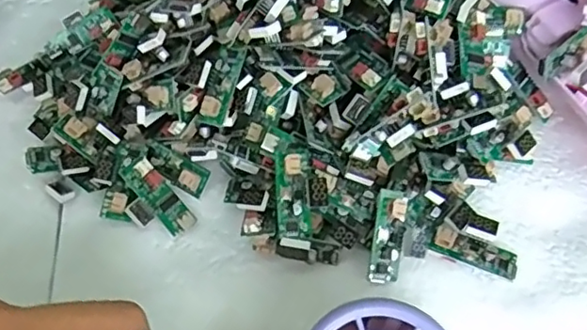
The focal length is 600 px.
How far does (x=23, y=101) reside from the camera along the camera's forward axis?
0.32 meters

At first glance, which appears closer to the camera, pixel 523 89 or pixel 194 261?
pixel 194 261

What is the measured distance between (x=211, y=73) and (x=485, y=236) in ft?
0.46

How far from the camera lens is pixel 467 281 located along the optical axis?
0.26 meters

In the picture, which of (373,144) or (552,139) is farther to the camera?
(552,139)

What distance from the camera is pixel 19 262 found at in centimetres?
27.0

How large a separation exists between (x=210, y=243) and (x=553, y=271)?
0.15 m

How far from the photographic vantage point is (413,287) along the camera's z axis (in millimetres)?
256

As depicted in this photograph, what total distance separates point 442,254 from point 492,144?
56 mm

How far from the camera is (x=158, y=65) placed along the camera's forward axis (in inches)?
10.73

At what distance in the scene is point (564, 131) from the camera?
0.975 ft

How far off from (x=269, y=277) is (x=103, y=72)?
0.12 metres

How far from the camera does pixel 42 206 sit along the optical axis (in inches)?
11.15

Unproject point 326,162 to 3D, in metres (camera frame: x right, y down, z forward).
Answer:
(0.015, -0.001, 0.272)

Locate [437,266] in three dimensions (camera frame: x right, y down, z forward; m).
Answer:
(0.063, 0.044, 0.260)

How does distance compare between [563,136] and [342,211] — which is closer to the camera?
[342,211]

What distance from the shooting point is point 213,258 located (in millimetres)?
266

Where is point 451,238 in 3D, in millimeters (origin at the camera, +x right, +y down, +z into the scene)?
(68, 32, 258)

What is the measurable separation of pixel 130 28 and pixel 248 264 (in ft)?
0.40

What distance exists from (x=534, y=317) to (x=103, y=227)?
0.638 feet

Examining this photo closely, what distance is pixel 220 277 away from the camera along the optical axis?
10.29 inches
